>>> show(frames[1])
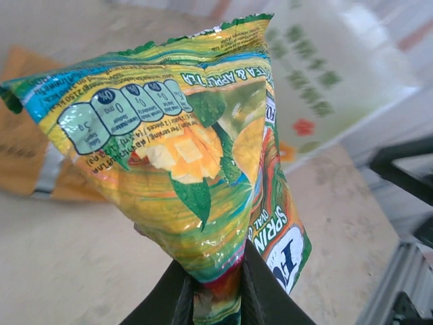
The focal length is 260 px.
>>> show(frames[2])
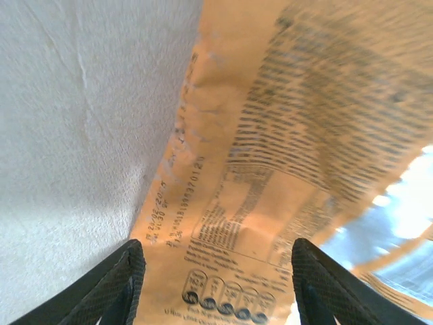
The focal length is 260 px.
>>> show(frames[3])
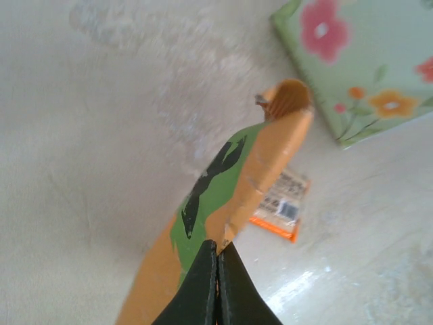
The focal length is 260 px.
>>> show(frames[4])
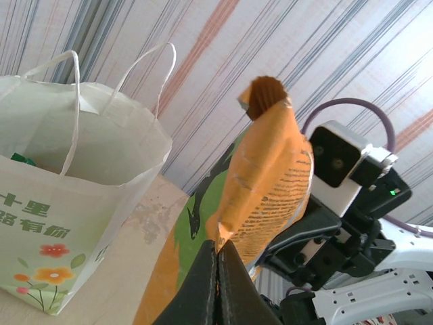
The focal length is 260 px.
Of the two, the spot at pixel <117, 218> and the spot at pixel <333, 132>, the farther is the spot at pixel <117, 218>.
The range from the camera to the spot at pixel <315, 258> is 8.6 in.
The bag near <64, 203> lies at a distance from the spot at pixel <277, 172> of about 8.6 in.
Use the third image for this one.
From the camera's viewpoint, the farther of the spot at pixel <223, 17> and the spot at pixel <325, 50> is the spot at pixel <223, 17>.
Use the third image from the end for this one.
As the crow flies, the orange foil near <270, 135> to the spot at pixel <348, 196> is 1.4 in.
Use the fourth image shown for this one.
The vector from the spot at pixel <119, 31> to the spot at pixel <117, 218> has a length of 22.3 in.
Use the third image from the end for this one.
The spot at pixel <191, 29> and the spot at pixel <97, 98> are 1.6 in apart.
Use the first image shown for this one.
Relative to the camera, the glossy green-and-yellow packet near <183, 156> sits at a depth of 2.8 in.
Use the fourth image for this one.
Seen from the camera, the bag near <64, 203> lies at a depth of 9.4 in.
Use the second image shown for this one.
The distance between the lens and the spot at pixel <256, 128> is 3.5 in.
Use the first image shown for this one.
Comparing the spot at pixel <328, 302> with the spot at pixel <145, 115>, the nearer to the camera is the spot at pixel <145, 115>.
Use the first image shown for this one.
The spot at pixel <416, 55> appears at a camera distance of 24.8 in.
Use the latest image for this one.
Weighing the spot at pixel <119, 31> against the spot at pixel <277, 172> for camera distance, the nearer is the spot at pixel <277, 172>.
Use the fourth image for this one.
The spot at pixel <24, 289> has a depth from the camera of 12.8 in.
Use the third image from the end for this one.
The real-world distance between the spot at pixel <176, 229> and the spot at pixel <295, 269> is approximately 1.8 in.
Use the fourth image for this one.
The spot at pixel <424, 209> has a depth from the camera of 27.1 in.
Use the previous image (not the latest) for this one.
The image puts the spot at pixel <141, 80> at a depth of 11.4 in.
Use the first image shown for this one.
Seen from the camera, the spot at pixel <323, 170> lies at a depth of 24.5 in.
